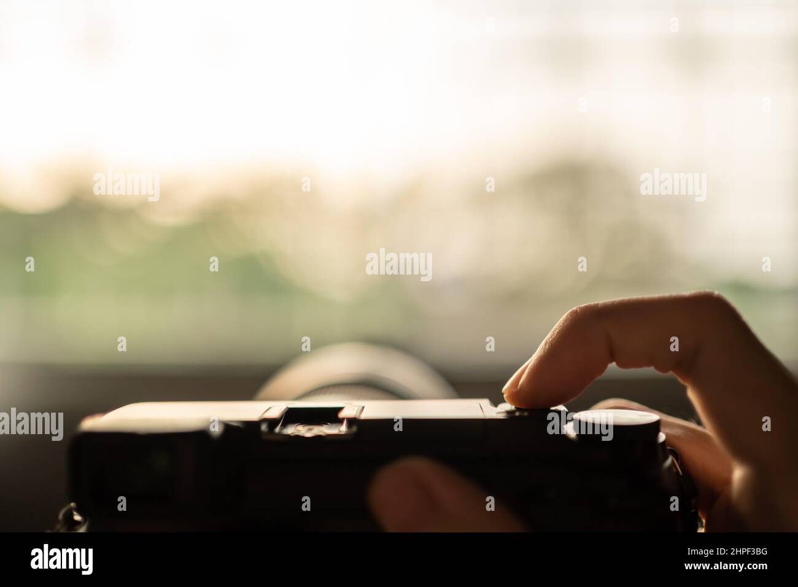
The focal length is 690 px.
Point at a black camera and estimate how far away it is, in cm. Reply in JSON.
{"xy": [352, 448], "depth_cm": 13.8}
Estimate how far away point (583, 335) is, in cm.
15.6
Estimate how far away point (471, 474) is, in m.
0.138
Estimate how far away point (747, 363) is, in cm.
14.7
